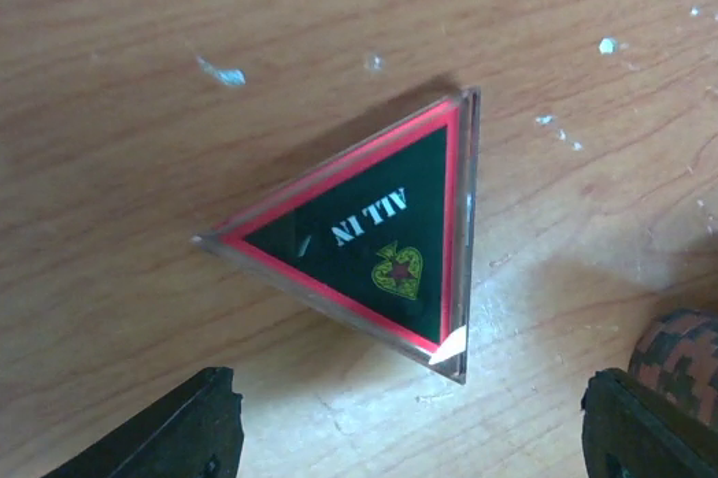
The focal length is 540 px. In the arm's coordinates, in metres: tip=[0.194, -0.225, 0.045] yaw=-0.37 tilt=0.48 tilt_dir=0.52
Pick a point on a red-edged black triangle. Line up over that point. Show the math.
Red-edged black triangle: at (369, 236)
Spot straight below the gripper: (368, 345)
Gap right in the image ~ -0.001 m
Gap up in the image ~ 0.027 m
Image right, in the arm's axes = (cos(yaw), sin(yaw)) = (cos(-0.37), sin(-0.37)) = (0.932, -0.362)
Image up, in the arm's axes = (-sin(yaw), cos(yaw)) = (0.362, 0.932)
Move = gap right * image right + gap up * image up = -0.001 * (0.932, -0.362) + 0.027 * (0.362, 0.932) = (0.009, 0.026) m
Goal = tip + move = (0.194, -0.225) + (0.009, 0.026) = (0.203, -0.199) m
Distance to move = sqrt(0.009**2 + 0.026**2) = 0.028 m
Lined up already (within 0.02 m)? 0.028 >= 0.02, so no
